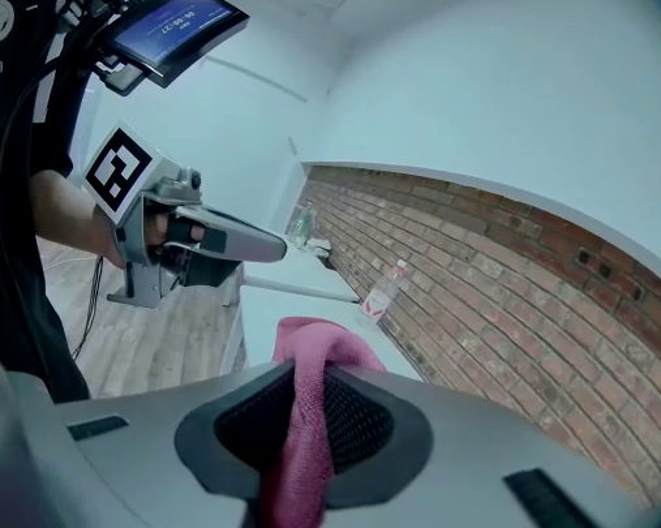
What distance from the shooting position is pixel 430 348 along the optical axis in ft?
2.149

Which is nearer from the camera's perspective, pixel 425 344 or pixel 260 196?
pixel 425 344

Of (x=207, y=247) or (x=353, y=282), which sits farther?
(x=353, y=282)

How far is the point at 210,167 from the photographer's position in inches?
71.71

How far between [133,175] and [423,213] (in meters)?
0.942

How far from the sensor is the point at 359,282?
1.075 metres

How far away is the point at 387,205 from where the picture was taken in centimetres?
103.6

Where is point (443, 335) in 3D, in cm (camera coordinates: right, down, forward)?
(40.4, 24.9, 63.3)

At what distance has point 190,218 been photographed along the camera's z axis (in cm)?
13.6

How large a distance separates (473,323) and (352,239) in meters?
0.815

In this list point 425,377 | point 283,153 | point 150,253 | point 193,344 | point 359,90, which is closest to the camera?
point 150,253

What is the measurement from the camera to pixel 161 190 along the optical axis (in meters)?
0.127

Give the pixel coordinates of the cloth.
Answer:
(299, 428)

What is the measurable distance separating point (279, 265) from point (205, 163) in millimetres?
1787

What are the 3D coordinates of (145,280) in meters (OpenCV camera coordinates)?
(-0.185, 0.017, 0.147)

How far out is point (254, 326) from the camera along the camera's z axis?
0.510m

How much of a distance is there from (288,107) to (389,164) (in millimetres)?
1730

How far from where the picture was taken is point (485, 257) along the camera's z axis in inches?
22.95
